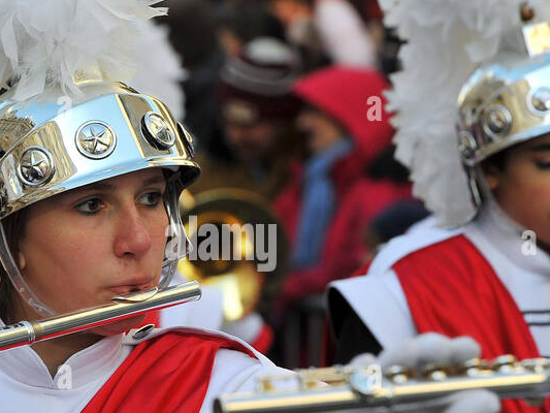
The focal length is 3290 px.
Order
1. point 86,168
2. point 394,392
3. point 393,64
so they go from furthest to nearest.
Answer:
1. point 393,64
2. point 86,168
3. point 394,392

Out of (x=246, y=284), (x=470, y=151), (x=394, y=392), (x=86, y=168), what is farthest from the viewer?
(x=246, y=284)

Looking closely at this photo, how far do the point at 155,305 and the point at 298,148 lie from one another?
426 inches

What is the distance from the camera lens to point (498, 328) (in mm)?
8263

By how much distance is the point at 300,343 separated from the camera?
1441 centimetres

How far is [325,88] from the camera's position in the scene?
52.6 feet

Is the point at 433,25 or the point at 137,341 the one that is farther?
the point at 433,25

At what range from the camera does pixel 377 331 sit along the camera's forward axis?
8156 millimetres

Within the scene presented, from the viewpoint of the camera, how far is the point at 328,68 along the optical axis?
16827 millimetres

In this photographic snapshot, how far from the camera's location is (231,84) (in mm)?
16238

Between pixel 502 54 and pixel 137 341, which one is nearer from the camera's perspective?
pixel 137 341

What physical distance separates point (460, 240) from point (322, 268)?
5.94m

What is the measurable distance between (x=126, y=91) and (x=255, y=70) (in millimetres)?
10739

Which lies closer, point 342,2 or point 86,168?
point 86,168

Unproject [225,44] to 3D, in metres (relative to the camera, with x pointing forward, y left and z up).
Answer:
(18.31, 0.28, 0.90)

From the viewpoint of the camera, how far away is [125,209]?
5537 mm

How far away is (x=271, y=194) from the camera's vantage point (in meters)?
16.1

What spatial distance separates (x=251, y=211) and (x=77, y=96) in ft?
23.1

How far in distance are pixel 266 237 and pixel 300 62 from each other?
590 centimetres

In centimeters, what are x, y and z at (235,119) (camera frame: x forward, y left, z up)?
(1620, 19, 43)

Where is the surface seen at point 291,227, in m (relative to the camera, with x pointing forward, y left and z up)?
(15.63, -0.08, -0.10)

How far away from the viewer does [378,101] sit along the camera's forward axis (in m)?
10.3

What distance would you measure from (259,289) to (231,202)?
35cm
